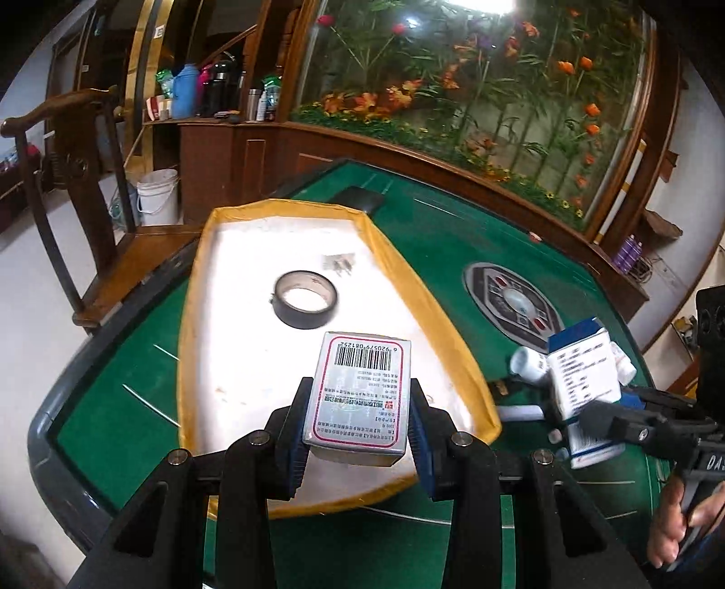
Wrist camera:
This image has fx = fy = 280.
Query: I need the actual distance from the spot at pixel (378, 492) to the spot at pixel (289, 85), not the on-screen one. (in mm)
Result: around 1576 millimeters
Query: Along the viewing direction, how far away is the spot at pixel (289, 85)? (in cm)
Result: around 102.3 centimeters
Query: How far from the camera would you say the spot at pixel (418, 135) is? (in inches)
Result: around 45.0 inches
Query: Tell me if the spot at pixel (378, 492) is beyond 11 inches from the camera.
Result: nope
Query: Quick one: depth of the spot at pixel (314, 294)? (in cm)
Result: around 25.4 centimeters
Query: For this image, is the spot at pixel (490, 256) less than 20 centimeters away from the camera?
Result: nope
